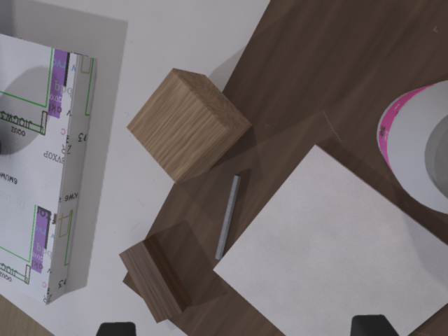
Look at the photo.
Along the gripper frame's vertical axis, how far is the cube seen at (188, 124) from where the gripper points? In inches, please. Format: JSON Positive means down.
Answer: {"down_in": -2.1}
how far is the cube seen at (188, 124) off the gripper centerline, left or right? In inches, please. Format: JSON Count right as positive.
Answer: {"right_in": -0.8}
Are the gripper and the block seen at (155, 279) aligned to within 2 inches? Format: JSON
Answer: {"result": false}
